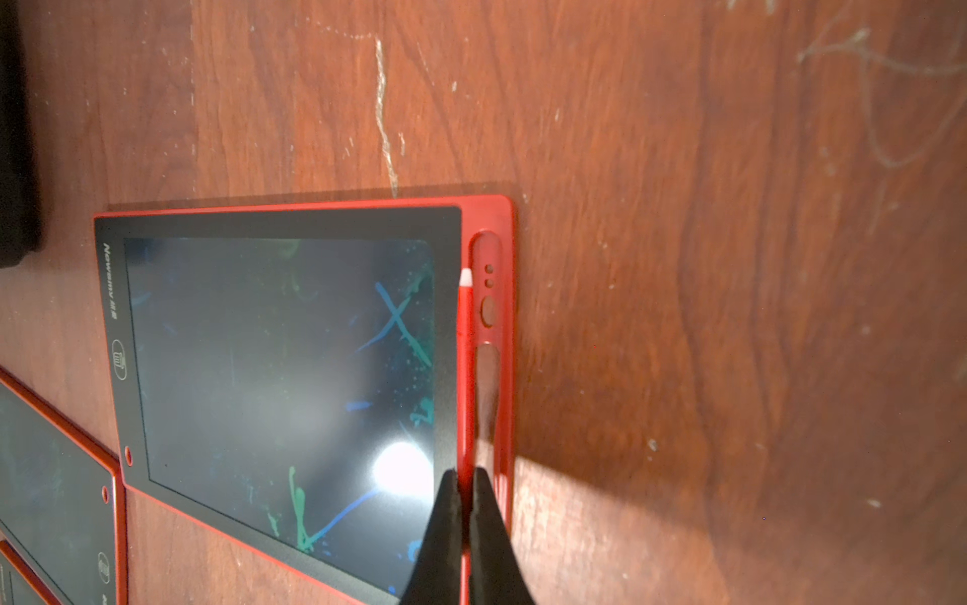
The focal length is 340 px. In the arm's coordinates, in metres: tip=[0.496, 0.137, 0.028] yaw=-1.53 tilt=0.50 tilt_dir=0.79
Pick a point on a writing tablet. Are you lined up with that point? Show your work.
Writing tablet: pixel (75, 565)
Where the gripper would land: (483, 471)
Offset right in the image ≈ -0.295 m
Offset up in the image ≈ -0.133 m
Image right, in the arm's axes = (cos(yaw), sin(yaw)) = (cos(-1.53), sin(-1.53)) = (0.041, -0.999)
Image up, in the arm's axes = (-sin(yaw), cos(yaw)) = (0.999, 0.041)
Move = offset right × image right + offset up × image up = -0.295 × (0.041, -0.999) + (-0.133) × (0.999, 0.041) = (-0.145, 0.289) m
Target = tip + move = (0.496, 0.137) + (-0.145, 0.289) = (0.351, 0.426) m
Length of the move = √((-0.145)² + 0.289²) = 0.323 m
Lined up (within 0.02 m)? 0.323 ≥ 0.02, so no
